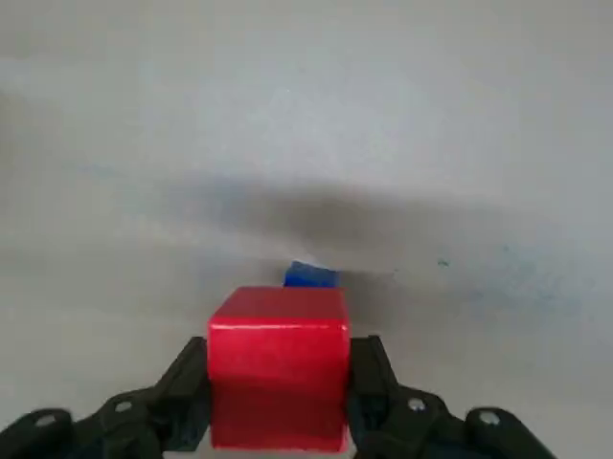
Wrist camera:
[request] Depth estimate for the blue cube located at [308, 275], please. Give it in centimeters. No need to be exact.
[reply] approx. 23 cm
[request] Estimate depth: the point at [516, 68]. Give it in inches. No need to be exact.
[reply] approx. 9 in
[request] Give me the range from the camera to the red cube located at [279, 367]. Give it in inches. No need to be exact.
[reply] approx. 5 in
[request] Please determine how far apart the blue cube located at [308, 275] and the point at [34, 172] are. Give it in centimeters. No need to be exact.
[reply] approx. 20 cm
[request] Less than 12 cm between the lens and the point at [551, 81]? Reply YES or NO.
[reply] NO
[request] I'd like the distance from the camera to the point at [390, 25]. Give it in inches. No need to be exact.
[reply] approx. 9 in
